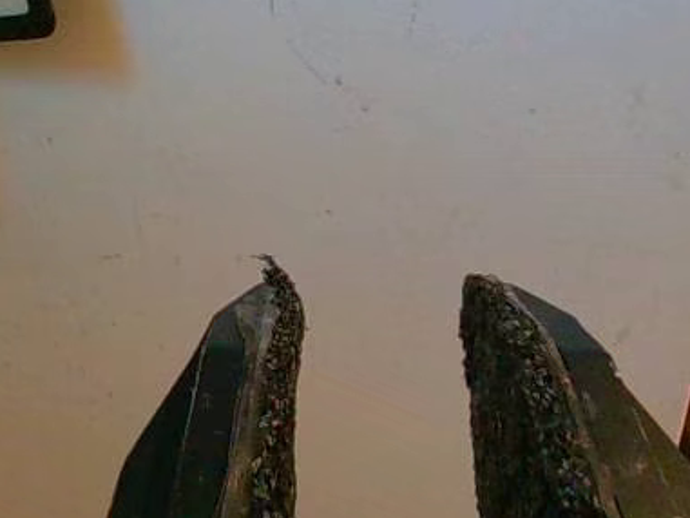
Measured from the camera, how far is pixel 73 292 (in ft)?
0.933

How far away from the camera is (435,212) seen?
0.252 m

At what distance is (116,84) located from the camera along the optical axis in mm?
235

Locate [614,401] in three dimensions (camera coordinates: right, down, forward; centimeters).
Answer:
(3.0, 1.6, 8.3)

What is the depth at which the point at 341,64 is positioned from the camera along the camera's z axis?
0.226m

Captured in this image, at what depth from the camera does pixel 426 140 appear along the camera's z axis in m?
0.238

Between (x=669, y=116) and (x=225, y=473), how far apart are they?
20.3cm

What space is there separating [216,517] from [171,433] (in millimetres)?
14

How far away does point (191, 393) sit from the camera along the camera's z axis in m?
0.082

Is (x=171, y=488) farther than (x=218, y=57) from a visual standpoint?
No

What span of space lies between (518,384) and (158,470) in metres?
0.040

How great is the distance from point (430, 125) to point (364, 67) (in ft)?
0.094

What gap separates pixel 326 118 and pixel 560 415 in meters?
0.171

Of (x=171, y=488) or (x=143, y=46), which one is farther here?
(x=143, y=46)

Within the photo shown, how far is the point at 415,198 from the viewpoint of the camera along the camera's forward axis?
9.81 inches

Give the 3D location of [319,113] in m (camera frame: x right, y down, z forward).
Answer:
(-0.008, -0.048, 0.235)

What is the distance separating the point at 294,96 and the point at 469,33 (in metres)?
0.058

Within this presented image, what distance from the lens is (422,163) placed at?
24.3 centimetres

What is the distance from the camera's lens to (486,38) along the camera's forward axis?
219mm

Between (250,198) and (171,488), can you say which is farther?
(250,198)

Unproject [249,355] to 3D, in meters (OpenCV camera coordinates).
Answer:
(-0.011, 0.011, 0.086)
